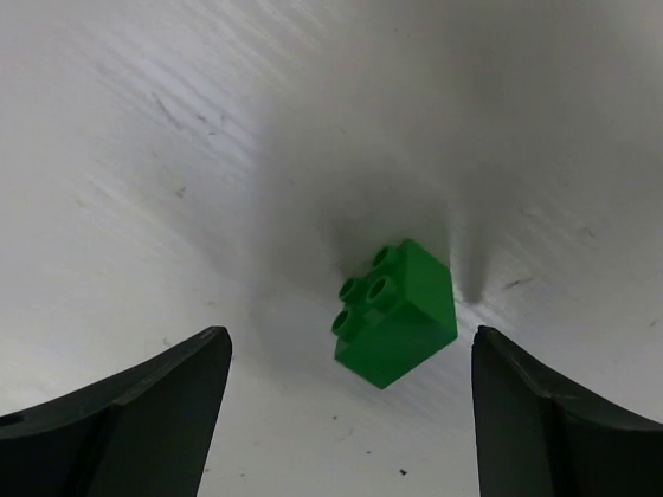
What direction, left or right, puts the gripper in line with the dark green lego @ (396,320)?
Right!
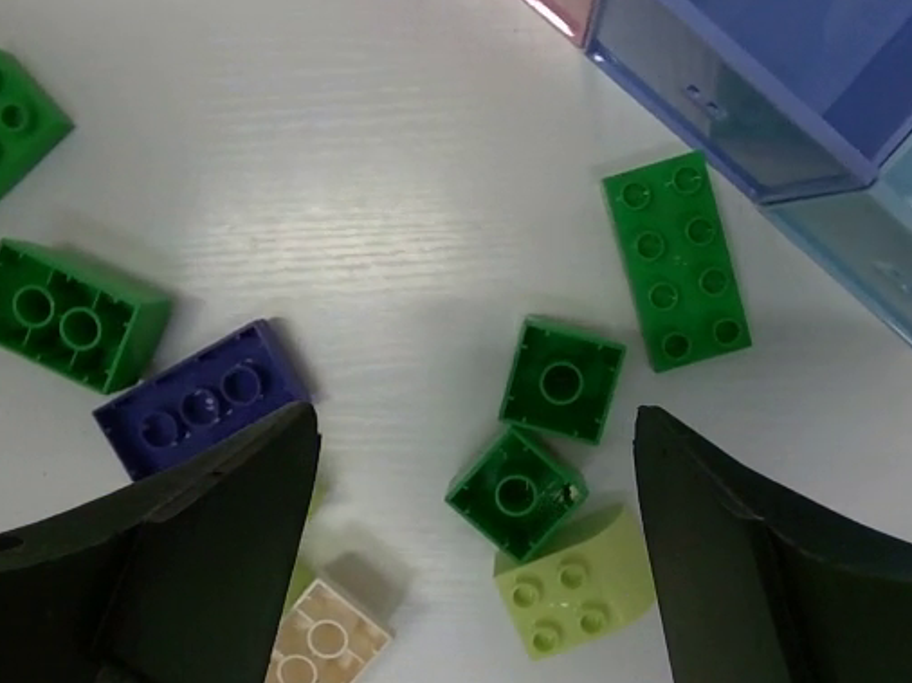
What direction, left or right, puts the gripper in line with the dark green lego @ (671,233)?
Right!
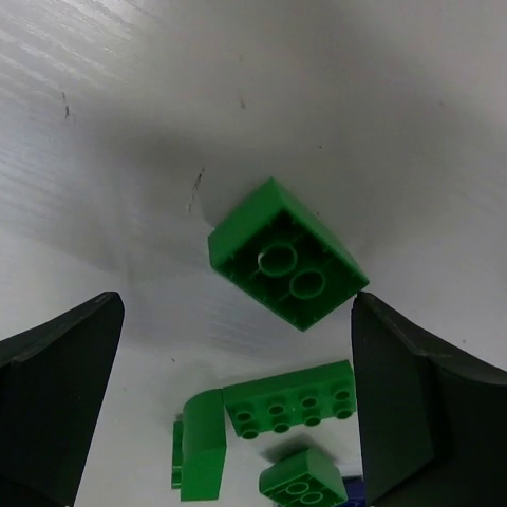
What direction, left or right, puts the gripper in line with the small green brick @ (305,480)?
Right!
